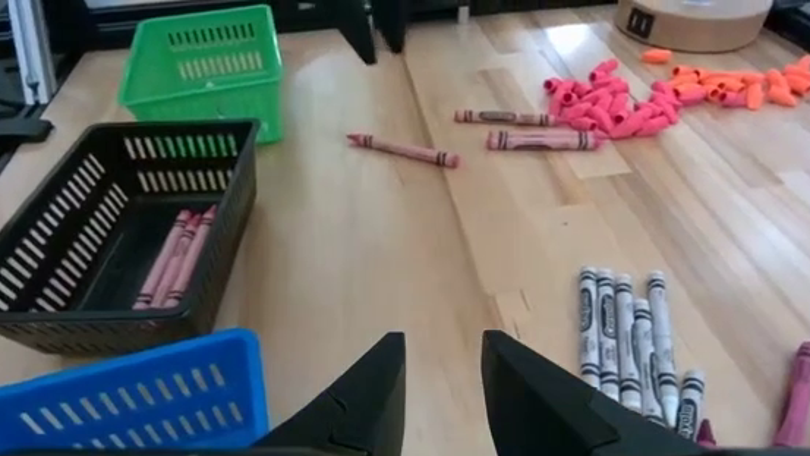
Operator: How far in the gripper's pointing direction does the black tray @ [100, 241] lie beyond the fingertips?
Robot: Still 18.4 centimeters.
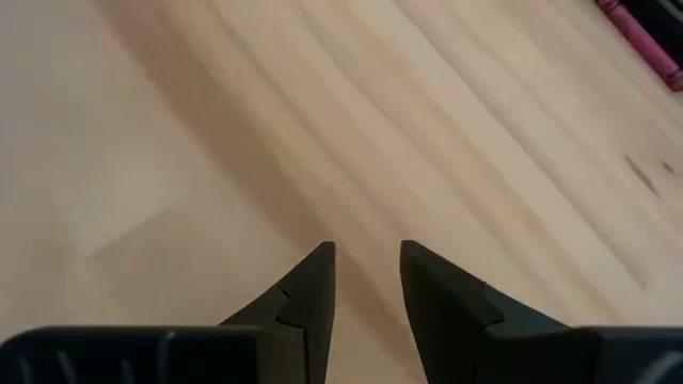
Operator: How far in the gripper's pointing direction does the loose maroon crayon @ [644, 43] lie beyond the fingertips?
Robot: Still 15.1 centimeters.
